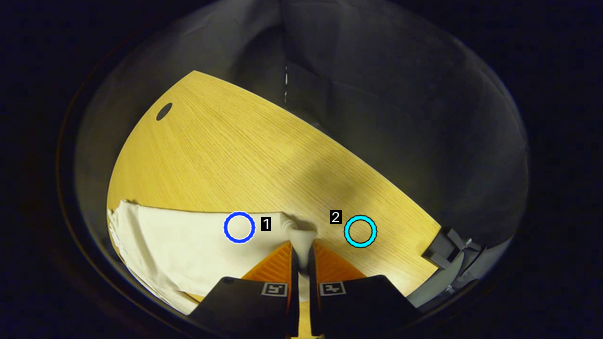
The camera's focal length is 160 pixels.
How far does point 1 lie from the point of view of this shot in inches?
5.7

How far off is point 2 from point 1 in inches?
5.1

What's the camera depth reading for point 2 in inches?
5.6

